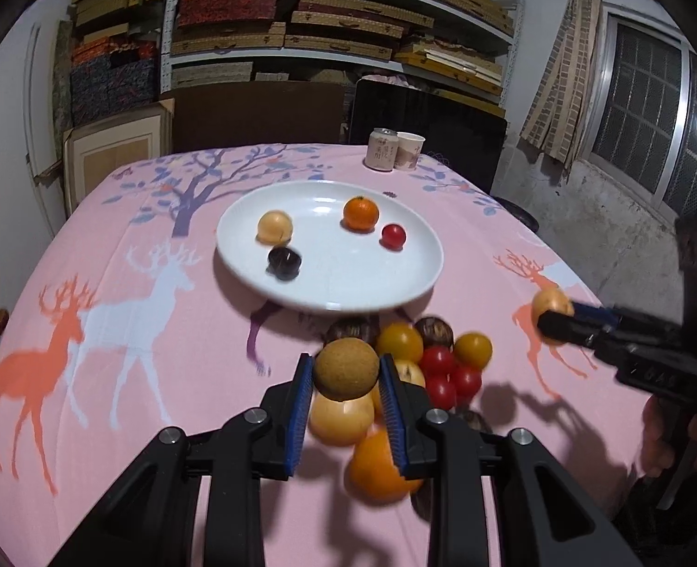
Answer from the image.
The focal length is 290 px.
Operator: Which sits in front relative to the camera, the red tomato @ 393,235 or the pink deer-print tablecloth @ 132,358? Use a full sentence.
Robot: Of the red tomato @ 393,235 and the pink deer-print tablecloth @ 132,358, the one in front from the camera's view is the pink deer-print tablecloth.
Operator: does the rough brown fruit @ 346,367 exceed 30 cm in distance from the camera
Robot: no
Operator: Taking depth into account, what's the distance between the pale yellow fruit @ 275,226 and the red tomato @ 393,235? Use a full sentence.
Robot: The vector from the pale yellow fruit @ 275,226 to the red tomato @ 393,235 has a length of 14.0 cm.
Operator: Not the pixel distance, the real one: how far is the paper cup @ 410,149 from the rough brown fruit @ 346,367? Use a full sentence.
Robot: The distance separating the paper cup @ 410,149 and the rough brown fruit @ 346,367 is roughly 60.0 cm.
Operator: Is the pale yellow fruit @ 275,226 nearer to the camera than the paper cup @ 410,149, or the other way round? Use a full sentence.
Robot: When the paper cup @ 410,149 and the pale yellow fruit @ 275,226 are compared by distance to the camera, the closer is the pale yellow fruit.
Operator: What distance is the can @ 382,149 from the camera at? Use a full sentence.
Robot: As far as I can tell, the can @ 382,149 is 56.2 cm from the camera.
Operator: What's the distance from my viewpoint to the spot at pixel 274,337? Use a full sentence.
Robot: Measured from the camera, the spot at pixel 274,337 is 23.7 cm away.
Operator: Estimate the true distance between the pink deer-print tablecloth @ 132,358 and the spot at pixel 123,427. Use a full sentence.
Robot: In the real scene, the pink deer-print tablecloth @ 132,358 and the spot at pixel 123,427 are separated by 6.3 cm, point to point.
